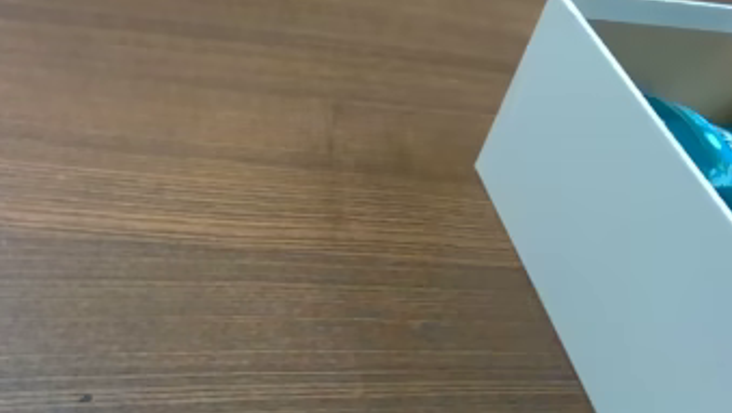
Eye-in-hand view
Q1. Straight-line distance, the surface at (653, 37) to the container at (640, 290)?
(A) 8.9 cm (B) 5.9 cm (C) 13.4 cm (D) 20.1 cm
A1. C

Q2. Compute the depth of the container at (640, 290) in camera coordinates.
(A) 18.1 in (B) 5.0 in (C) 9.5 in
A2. C

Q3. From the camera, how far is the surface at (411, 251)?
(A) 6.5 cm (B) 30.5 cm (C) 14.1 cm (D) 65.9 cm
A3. B

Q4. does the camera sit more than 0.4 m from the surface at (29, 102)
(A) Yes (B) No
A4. B

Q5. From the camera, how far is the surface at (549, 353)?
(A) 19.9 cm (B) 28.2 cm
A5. B

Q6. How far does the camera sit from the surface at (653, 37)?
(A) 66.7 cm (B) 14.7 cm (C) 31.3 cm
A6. C

